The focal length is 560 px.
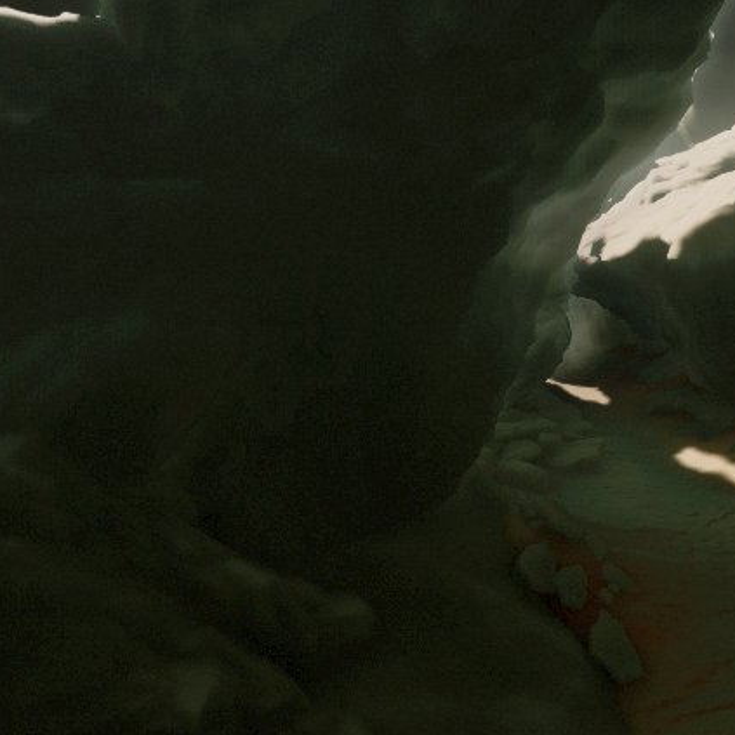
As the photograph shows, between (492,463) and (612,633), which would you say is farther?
(492,463)

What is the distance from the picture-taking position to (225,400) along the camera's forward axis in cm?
1175

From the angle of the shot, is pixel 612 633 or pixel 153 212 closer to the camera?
pixel 612 633

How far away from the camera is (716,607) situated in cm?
1216

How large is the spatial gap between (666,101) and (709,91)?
43154 millimetres

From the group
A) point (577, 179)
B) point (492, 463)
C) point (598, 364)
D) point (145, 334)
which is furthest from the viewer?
point (598, 364)

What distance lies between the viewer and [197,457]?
40.4 ft

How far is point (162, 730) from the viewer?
280 inches

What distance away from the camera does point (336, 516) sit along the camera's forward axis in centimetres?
1168

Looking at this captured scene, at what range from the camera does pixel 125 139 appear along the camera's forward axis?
15.0 metres

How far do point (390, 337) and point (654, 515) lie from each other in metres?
11.2

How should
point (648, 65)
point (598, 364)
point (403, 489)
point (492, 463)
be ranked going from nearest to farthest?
1. point (403, 489)
2. point (648, 65)
3. point (492, 463)
4. point (598, 364)

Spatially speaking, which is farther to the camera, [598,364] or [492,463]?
[598,364]

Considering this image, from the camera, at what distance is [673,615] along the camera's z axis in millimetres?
11601

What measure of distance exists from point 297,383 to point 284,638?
16.4 feet

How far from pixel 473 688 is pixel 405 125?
11365 mm

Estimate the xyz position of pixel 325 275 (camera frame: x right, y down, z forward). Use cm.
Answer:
(-82, -195, 1232)

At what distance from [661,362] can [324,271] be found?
32.2 metres

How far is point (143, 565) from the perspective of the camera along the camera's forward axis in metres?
9.40

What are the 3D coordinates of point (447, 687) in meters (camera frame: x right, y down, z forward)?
(1.48, 5.85, 9.69)

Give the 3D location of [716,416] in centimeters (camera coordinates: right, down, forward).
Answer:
(1662, 231, 2462)

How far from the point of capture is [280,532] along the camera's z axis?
11.1m

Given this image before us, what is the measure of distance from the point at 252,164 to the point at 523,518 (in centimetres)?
1130
